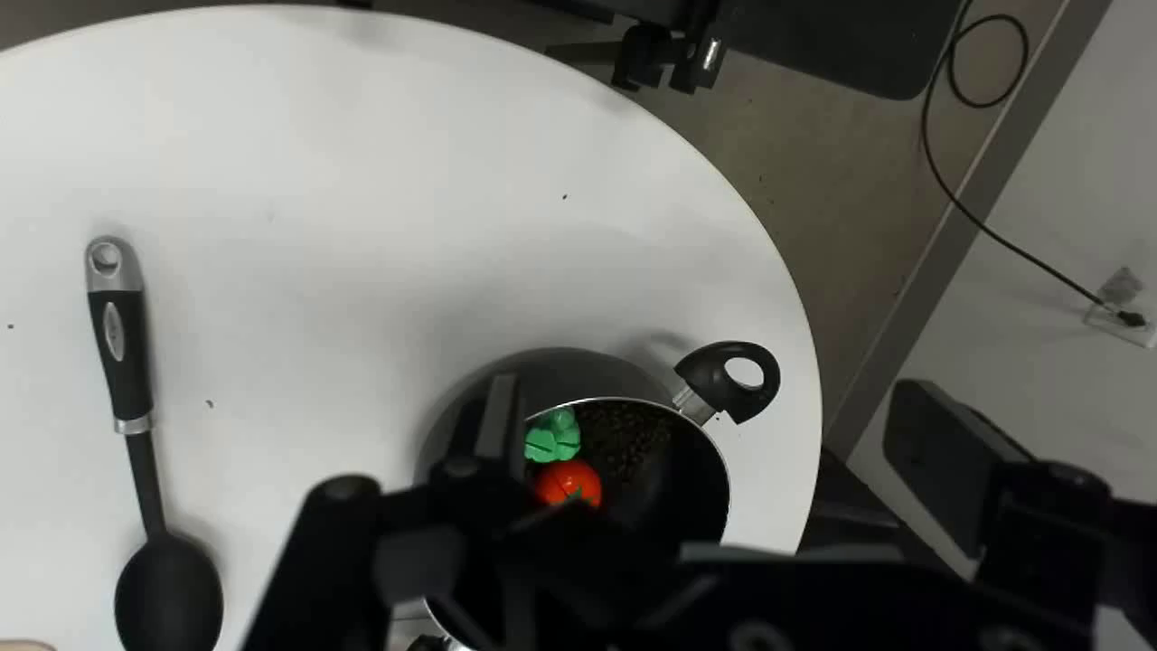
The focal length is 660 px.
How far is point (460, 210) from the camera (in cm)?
47.7
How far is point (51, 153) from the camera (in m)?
0.397
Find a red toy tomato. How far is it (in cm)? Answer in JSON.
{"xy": [568, 477], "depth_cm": 56.1}
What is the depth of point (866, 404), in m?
1.836
